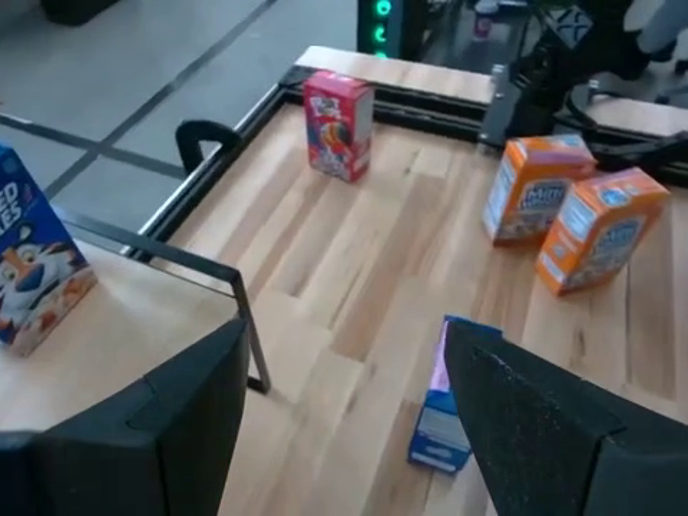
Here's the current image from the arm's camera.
To line the gripper up with the blue box at pixel (440, 446), it should move 83 mm to the right and 185 mm down.
The orange cereal box at pixel (548, 162) is positioned to the gripper's right.
The distance from the camera to the orange cereal box at pixel (548, 162) is 438 mm.
